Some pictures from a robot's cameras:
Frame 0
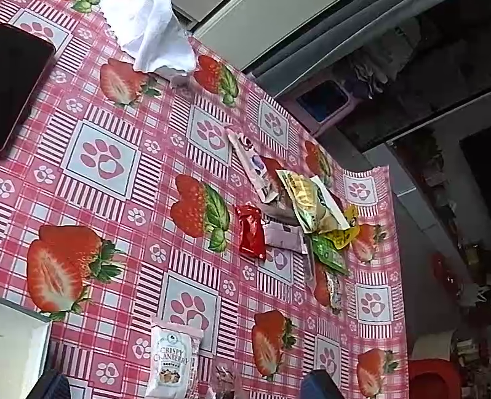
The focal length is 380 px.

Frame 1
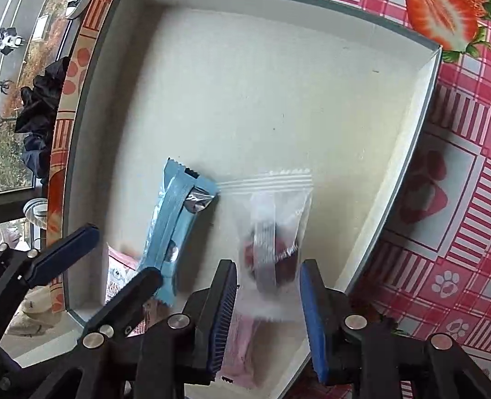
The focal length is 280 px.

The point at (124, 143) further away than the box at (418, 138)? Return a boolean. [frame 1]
True
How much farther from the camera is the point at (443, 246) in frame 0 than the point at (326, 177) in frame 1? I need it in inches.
124.2 in
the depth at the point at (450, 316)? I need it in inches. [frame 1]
6.2 in
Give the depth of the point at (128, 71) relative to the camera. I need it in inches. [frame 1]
8.3 in
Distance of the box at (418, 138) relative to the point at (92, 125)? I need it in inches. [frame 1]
9.4 in
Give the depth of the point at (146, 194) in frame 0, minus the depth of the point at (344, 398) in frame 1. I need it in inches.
7.3 in
